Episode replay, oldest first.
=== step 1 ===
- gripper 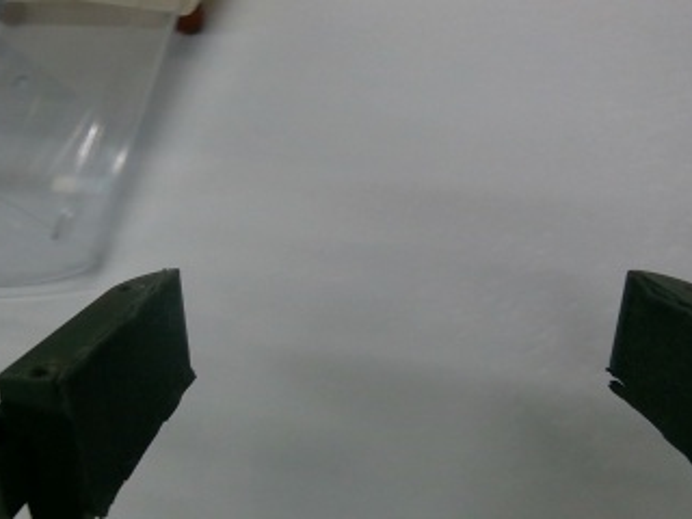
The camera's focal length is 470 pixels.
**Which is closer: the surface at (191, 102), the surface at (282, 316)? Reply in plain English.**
The closer one is the surface at (282, 316).

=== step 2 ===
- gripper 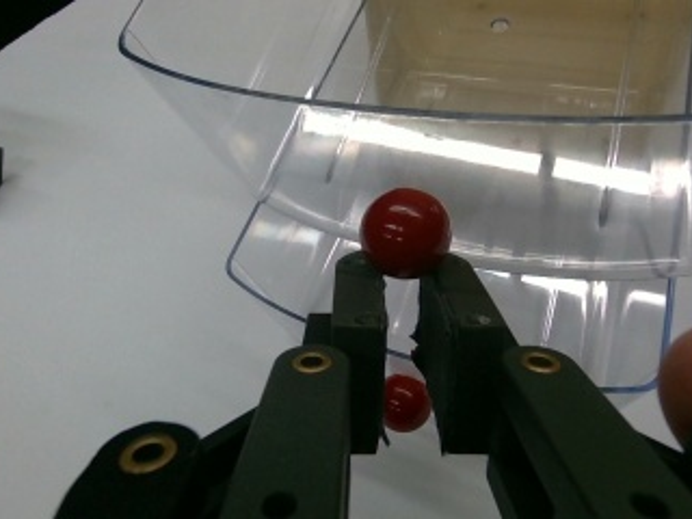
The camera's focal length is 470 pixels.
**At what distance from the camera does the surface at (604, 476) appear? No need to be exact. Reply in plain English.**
Roughly 0.05 metres from the viewpoint.

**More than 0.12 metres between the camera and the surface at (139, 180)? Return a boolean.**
True

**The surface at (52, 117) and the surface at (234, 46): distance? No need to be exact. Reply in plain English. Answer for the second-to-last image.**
Straight line: 0.08 metres.

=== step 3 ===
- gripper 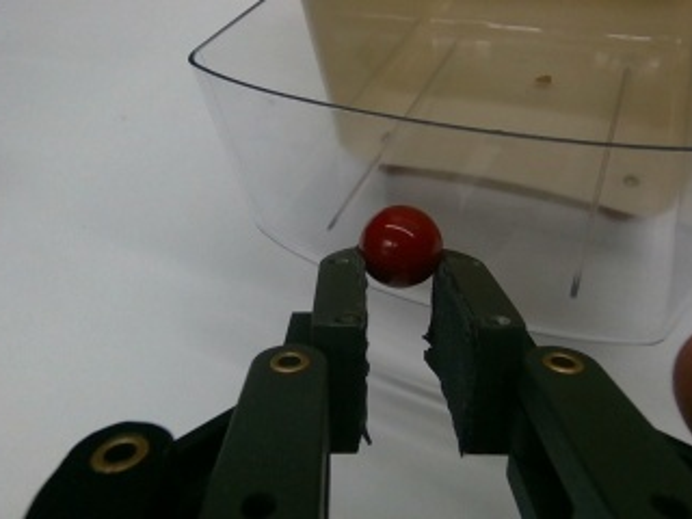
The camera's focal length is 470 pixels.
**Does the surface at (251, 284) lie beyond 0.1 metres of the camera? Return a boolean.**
True

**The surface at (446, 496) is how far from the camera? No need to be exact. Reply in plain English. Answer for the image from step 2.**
Approximately 0.15 metres.

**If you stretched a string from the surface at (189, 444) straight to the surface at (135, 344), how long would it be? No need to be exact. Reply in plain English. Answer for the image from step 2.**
Estimated: 0.17 metres.

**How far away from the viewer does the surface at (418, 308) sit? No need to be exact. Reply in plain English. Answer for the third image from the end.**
Depth: 0.14 metres.

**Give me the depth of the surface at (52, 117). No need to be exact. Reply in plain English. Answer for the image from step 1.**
Close to 0.20 metres.

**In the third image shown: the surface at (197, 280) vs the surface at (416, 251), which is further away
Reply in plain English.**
The more distant is the surface at (197, 280).

